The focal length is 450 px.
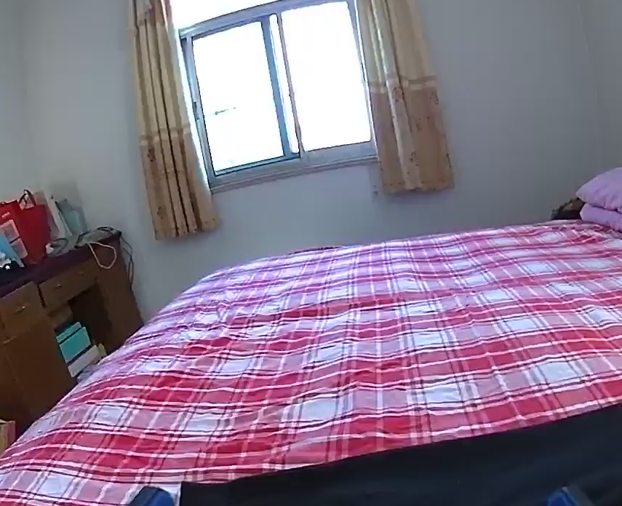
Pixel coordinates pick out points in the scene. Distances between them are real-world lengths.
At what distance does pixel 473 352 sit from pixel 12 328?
5.818 ft

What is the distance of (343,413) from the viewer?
52.7 centimetres

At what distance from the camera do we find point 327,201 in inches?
94.93

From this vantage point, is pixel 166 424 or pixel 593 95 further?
pixel 593 95

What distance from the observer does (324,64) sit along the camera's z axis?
2.360m

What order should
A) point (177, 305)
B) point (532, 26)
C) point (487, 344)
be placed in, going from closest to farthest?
1. point (487, 344)
2. point (177, 305)
3. point (532, 26)

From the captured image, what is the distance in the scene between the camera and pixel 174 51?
227.8 cm

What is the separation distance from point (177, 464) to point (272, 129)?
2213 mm

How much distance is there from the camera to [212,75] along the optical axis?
96.63 inches

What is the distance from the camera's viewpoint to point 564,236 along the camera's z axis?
4.032 feet

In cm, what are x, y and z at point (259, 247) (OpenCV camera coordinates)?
(-29.0, -3.8, 251.0)

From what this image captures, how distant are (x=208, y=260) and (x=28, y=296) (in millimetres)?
1092

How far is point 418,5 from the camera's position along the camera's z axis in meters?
2.135

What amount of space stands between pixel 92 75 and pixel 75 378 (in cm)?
183.5

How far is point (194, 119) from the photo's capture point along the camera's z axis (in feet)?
8.042

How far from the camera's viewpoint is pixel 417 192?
2319 mm

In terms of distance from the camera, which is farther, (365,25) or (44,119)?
(44,119)

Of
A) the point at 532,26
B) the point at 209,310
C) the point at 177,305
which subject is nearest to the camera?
the point at 209,310

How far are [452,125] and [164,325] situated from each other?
182.1 cm

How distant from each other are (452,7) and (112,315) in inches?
98.86

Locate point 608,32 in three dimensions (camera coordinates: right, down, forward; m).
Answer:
(1.458, -1.282, 1.755)

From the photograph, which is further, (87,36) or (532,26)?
(87,36)

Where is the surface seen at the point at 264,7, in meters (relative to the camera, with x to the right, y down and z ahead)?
(-0.297, -1.446, 2.307)
